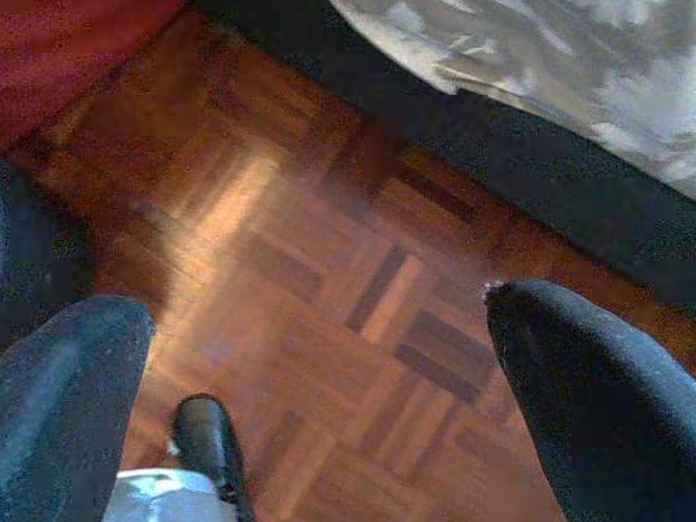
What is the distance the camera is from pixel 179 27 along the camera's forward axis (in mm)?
629

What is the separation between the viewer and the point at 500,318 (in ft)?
0.33

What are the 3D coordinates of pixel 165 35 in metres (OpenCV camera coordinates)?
(-0.223, -0.274, 0.627)

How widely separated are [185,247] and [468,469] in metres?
0.44

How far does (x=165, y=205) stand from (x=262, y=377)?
0.24m

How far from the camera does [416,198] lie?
0.65m

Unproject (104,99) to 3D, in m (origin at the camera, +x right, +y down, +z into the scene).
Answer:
(-0.294, -0.195, 0.615)

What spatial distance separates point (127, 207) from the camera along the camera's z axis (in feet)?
2.01

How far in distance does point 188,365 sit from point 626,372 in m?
0.60

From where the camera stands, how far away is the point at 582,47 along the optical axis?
35.7 centimetres

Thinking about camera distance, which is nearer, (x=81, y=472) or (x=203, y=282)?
(x=81, y=472)

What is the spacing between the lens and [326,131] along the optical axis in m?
0.64

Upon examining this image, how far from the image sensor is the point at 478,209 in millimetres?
655

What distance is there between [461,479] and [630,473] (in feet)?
2.06

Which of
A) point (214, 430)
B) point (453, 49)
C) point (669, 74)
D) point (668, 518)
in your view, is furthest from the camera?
point (214, 430)

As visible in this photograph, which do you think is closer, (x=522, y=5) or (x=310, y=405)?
(x=522, y=5)

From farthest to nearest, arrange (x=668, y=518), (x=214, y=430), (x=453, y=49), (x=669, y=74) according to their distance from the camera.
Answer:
(x=214, y=430), (x=453, y=49), (x=669, y=74), (x=668, y=518)

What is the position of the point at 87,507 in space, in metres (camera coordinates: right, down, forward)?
(-0.038, 0.036, 0.073)

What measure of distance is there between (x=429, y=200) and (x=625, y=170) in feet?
0.82

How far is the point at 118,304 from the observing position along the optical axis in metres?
0.09

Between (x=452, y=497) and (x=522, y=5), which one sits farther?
(x=452, y=497)

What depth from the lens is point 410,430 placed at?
0.63m

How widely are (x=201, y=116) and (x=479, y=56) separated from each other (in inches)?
13.93
